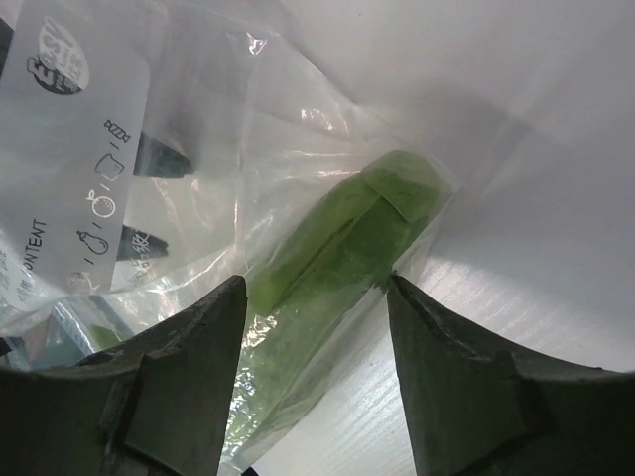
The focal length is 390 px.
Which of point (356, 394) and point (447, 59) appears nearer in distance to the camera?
point (447, 59)

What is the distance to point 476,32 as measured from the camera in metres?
0.118

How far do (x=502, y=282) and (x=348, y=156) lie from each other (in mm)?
77

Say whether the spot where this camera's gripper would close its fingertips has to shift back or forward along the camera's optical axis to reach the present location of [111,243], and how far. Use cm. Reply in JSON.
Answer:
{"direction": "forward", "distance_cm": 2.7}

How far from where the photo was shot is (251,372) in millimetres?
176

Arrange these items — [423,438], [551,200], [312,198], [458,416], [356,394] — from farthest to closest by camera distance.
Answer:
1. [356,394]
2. [312,198]
3. [551,200]
4. [423,438]
5. [458,416]

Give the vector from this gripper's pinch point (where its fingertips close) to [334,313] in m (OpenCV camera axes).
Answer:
(0.008, 0.013, 0.005)

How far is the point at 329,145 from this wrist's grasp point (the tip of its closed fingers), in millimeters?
58

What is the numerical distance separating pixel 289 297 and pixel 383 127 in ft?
0.250

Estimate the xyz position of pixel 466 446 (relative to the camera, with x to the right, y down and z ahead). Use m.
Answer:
(0.028, 0.040, 0.073)

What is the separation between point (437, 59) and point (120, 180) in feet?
0.450

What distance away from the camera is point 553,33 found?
0.108m

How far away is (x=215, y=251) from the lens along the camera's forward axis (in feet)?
0.776

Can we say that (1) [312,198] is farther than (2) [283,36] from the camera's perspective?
Yes

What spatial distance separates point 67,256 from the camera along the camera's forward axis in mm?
170

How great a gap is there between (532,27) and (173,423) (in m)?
0.136

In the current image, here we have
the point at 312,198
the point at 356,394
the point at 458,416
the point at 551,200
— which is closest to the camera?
the point at 458,416

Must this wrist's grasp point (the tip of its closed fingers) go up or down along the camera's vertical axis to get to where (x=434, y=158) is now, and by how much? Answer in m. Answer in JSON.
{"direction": "up", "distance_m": 0.046}

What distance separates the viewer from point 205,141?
0.677 feet

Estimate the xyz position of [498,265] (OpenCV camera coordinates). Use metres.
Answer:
(0.066, 0.010, 0.143)

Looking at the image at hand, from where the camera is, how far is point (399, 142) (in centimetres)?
14.6

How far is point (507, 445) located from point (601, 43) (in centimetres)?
10.6

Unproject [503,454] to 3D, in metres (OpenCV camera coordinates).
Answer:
(0.030, 0.036, 0.063)

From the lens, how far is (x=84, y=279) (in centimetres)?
17.7

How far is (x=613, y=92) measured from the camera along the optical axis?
0.106 m

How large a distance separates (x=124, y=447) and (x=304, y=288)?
0.319ft
